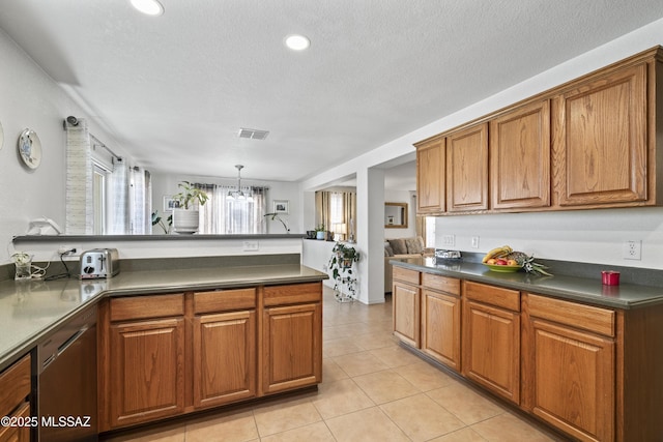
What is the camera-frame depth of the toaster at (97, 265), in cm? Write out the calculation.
Edge pixels: (80, 264), (119, 264)
Physical size across the view ~ 25.1 cm
Size in the image = 119 - 80 = 39 px
Focal length ~ 310 px
Depth = focal length * physical size / size in the image = 310 * 25.1 / 39 = 199.5 cm
